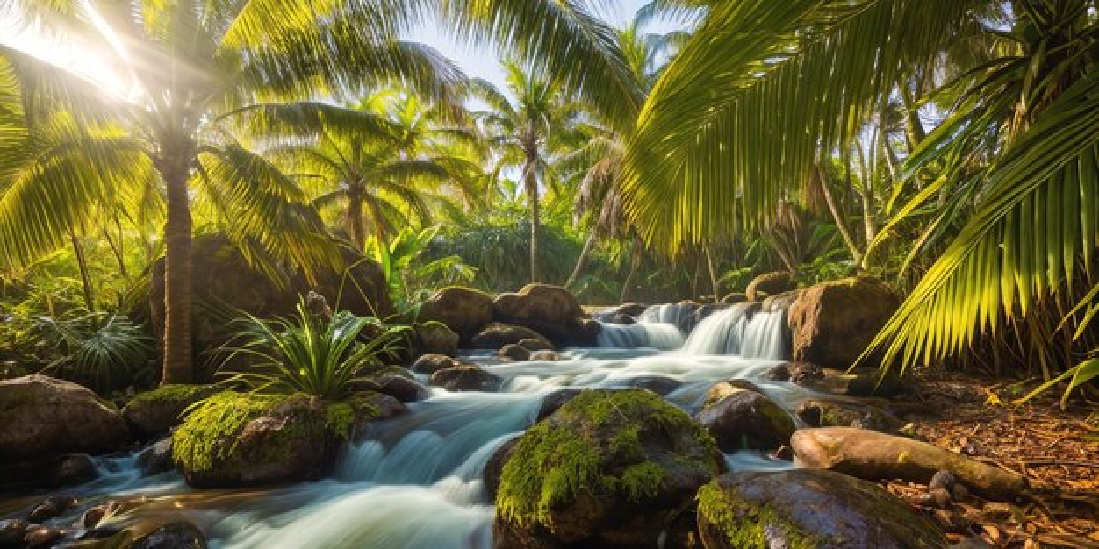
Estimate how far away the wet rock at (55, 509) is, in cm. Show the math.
Opposite edges: (26, 517), (77, 499)
True size ≈ 39.8 cm
Size in the image = √((77 - 26)² + (517 - 499)²) = 54 px
Focal length ≈ 520 px
Distance = focal length × true size / size in the image = 520 × 39.8 / 54 = 383.3 cm
